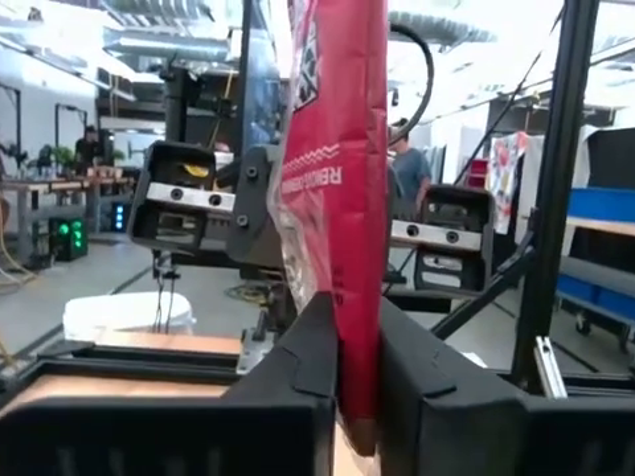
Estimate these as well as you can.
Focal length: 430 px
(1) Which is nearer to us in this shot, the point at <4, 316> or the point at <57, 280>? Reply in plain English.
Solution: Going with the point at <4, 316>.
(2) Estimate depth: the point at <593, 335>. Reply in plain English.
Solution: 3.23 m, roughly.
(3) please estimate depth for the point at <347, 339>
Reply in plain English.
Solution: Approximately 0.08 m.
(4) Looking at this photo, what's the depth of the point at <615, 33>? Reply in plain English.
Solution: 3.95 m.
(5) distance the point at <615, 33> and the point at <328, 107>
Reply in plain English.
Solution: Straight line: 5.06 m.
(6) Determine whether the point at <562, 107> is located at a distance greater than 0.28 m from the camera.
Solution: yes
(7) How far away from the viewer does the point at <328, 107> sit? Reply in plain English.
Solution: 0.09 m, roughly.
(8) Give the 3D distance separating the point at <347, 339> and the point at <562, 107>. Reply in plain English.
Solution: ~0.64 m
